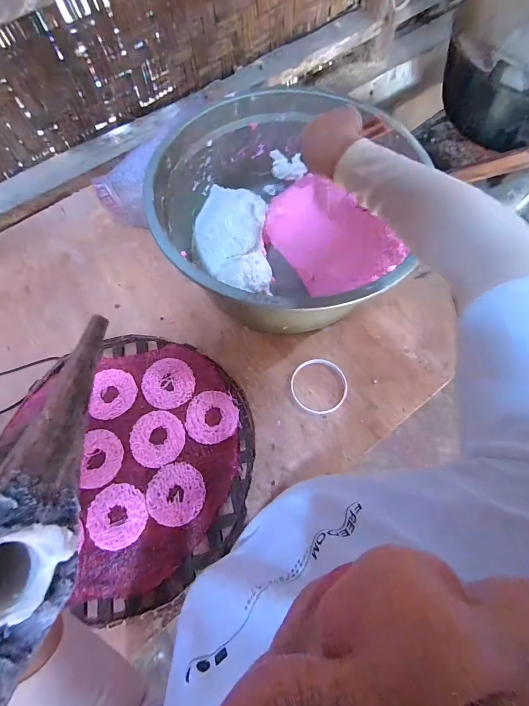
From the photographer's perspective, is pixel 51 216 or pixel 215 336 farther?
pixel 51 216

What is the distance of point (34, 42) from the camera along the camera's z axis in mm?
626

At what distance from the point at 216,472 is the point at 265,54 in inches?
41.82

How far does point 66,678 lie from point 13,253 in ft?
2.23

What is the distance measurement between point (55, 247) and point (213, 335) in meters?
0.37

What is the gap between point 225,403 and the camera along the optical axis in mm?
526

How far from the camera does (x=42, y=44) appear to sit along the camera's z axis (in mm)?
633

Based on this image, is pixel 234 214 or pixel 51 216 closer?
pixel 234 214

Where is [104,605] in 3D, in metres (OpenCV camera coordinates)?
(-0.207, 0.327, 0.440)

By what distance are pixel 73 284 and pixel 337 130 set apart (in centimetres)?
51.3

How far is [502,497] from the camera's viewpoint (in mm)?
179

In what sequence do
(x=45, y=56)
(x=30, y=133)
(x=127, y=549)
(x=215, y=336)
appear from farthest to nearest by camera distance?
(x=30, y=133) > (x=45, y=56) > (x=215, y=336) > (x=127, y=549)

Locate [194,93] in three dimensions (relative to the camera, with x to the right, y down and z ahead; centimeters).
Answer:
(-17.8, -65.6, 85.7)

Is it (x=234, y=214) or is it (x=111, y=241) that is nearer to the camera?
(x=234, y=214)

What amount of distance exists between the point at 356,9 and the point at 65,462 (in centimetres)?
132.6

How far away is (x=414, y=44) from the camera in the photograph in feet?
3.67

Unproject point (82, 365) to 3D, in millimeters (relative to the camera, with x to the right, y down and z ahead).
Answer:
(-119, 8, 222)

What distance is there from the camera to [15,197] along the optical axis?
762 millimetres

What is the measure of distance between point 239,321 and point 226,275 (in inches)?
3.27

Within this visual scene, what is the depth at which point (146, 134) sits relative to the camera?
2.544 ft

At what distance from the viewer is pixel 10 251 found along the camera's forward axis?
0.66 m

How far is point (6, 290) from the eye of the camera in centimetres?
62.2

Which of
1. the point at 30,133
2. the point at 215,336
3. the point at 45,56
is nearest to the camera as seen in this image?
the point at 215,336
